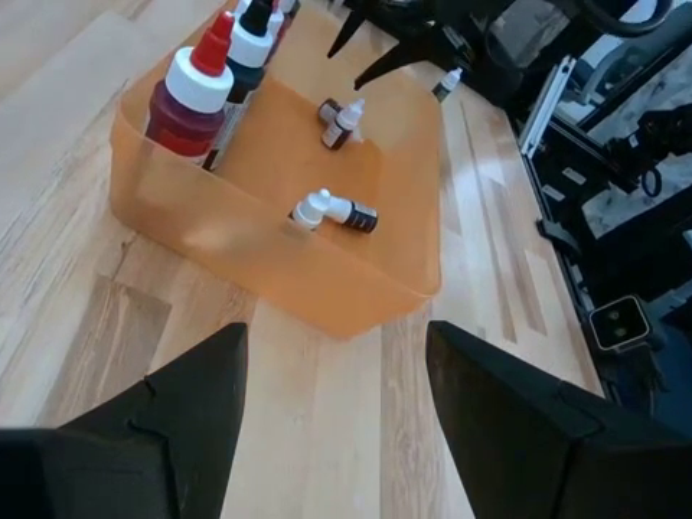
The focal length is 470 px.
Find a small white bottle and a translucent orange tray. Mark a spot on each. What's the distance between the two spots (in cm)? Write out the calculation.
Small white bottle: at (345, 123), depth ≈ 38.2 cm
Translucent orange tray: at (348, 278), depth ≈ 24.0 cm
Gap in the image plane ≈ 12.4 cm
Depth gap = 38.2 − 24.0 = 14.2 cm
Total distance = √(gap in the image plane² + depth gap²) = √(12.4² + 14.2²) = 18.9 cm
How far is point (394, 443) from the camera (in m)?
0.26
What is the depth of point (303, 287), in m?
0.26
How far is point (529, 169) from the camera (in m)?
0.63
